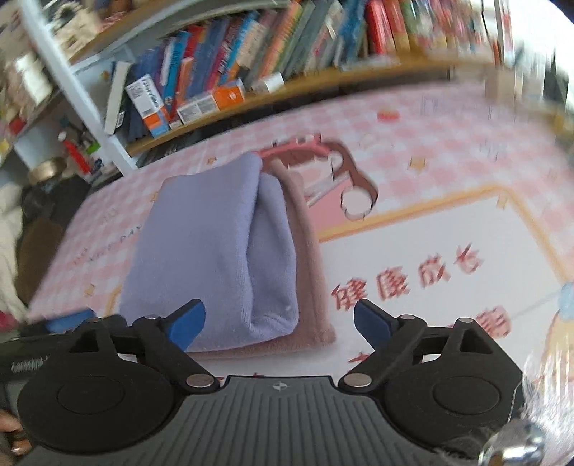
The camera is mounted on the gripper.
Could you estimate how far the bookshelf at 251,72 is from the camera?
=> About 0.491 metres
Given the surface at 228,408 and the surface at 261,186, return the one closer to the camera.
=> The surface at 228,408
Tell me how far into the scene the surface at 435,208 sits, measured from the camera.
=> About 0.232 metres
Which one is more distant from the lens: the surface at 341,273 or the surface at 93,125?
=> The surface at 93,125
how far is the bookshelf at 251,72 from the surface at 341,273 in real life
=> About 0.481 metres
